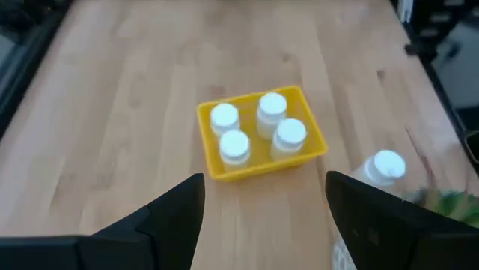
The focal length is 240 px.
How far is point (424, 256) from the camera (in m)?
0.055
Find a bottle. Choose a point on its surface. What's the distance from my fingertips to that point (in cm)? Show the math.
Where the fingertips would meet: pixel (263, 180), depth ~ 11.0 cm
Bottle: pixel (273, 105), depth ~ 32.1 cm
Forward = object depth - fingertip depth = 32.1 - 11.0 = 21.1 cm
Right of the fingertips ~ 3.2 cm
Down from the fingertips ~ -6.2 cm
Total distance = sqrt(forward**2 + right**2 + down**2) = sqrt(21.1**2 + 3.2**2 + (-6.2)**2) = 22.2 cm
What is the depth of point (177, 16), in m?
0.523
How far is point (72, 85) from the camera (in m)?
0.430
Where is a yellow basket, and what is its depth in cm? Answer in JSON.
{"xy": [260, 153], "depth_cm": 36.6}
